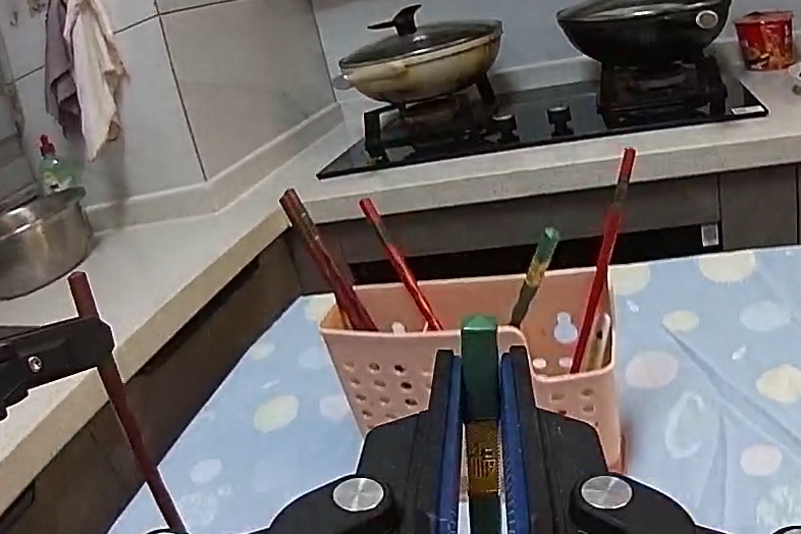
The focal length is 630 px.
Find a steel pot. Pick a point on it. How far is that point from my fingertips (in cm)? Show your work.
Where the fingertips would meet: at (489, 389), depth ≈ 12.9 cm
Steel pot: at (426, 61), depth ≈ 107.6 cm
Forward = object depth - fingertip depth = 107.6 - 12.9 = 94.7 cm
Right of the fingertips ≈ -10.1 cm
Down from the fingertips ≈ -30.4 cm
Distance = sqrt(forward^2 + right^2 + down^2) = sqrt(94.7^2 + (-10.1)^2 + (-30.4)^2) = 100.0 cm
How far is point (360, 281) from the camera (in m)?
1.042
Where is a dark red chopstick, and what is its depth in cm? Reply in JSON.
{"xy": [612, 217], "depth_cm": 39.4}
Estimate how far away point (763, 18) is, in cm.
116.4
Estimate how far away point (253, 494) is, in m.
0.450
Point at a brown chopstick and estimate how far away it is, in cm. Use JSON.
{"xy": [353, 310], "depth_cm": 43.1}
